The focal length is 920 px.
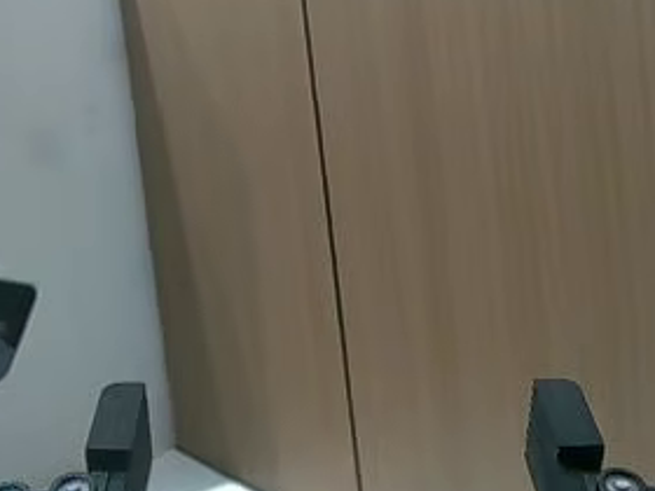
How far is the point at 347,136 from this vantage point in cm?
67.2

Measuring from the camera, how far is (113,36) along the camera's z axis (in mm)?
986

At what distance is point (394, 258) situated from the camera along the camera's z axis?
64.7 centimetres

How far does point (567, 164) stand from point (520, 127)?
0.128 feet

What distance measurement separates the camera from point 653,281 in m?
0.463

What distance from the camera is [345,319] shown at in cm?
71.4

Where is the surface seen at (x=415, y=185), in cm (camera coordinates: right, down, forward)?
(5.8, -4.0, 61.4)

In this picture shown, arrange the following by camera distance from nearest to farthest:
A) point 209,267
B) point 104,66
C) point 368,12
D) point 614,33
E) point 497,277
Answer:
1. point 614,33
2. point 497,277
3. point 368,12
4. point 209,267
5. point 104,66

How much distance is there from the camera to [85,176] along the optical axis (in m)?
0.977

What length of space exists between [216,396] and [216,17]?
1.249ft

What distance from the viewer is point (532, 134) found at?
0.517m

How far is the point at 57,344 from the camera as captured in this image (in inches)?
38.15

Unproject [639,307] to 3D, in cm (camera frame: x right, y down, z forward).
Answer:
(15.7, 3.1, 47.3)

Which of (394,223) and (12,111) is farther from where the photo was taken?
(12,111)

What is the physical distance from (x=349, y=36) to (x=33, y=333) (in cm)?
50.6

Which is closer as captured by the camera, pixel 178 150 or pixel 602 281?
pixel 602 281

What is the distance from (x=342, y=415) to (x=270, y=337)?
4.57 inches

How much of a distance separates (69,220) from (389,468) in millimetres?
467

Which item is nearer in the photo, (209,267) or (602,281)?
(602,281)

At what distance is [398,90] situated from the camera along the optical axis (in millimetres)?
612

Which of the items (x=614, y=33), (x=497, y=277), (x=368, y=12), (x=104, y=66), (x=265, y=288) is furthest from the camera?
(x=104, y=66)

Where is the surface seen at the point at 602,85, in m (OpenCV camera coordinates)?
(0.139, -0.082, 0.471)

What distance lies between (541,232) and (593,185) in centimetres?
4.7
